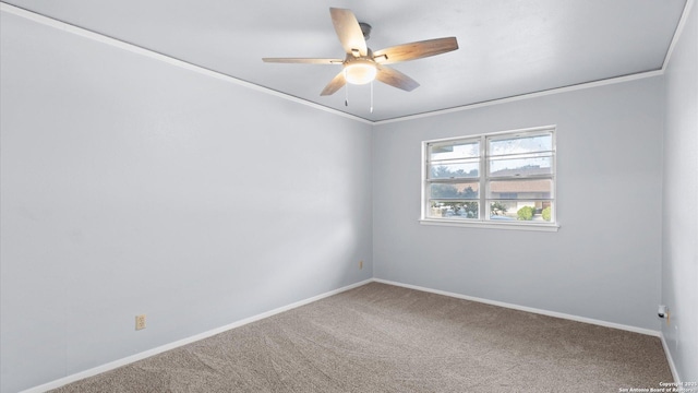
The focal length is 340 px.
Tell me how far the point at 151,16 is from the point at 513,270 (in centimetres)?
424

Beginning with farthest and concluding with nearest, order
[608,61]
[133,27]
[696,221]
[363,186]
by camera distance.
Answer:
[363,186] > [608,61] > [133,27] > [696,221]

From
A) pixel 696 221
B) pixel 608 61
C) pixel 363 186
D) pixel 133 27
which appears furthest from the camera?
pixel 363 186

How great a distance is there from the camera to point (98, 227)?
2.50 metres

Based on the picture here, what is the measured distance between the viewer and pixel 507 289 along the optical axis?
4.03 metres

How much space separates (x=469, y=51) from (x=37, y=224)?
3.40 m

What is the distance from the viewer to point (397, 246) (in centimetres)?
499

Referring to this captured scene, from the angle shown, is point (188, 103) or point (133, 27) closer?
point (133, 27)

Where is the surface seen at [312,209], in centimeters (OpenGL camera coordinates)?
(-46, -16, -425)

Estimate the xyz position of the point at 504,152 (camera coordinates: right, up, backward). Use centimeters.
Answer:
(193, 55, -418)

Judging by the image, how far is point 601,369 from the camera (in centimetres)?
258

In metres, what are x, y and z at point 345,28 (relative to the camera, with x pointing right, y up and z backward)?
(-0.02, 0.95, -1.91)

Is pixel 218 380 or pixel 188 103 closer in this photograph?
pixel 218 380

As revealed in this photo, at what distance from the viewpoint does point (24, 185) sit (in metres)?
2.19

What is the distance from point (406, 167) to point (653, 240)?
2.80 m

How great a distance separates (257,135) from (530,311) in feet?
11.9

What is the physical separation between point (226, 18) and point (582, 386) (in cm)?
354

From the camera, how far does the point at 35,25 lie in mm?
2227

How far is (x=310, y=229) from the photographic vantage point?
4.21 meters

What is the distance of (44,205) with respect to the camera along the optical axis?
2264 millimetres

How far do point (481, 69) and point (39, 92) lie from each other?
3.44 metres

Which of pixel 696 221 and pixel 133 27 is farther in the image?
pixel 133 27

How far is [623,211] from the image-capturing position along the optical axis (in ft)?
10.8
